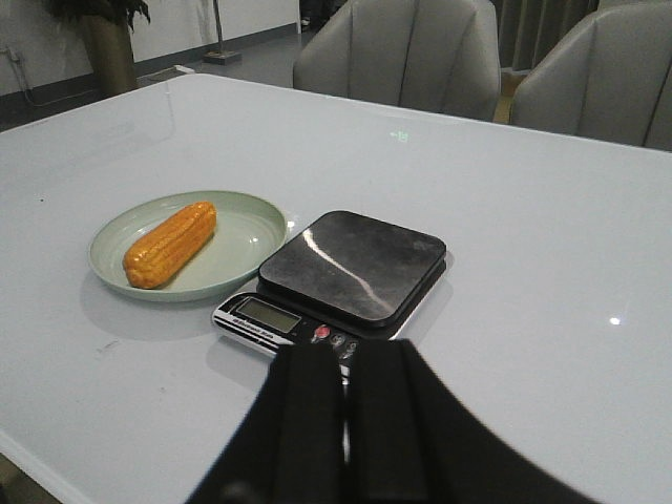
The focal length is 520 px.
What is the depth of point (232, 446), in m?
0.078
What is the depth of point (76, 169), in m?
0.741
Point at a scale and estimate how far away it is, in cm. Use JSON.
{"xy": [347, 282], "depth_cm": 44.1}
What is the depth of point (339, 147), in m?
0.798
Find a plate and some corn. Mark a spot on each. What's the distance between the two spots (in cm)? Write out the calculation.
Plate: pixel (250, 230), depth ≈ 57.5 cm
Corn: pixel (162, 252), depth ≈ 48.5 cm
Difference in the image plane ≈ 7.1 cm
Depth difference = 57.5 - 48.5 = 9.0 cm
Total distance = √(difference in the image plane² + depth difference²) = √(7.1² + 9.0²) = 11.5 cm
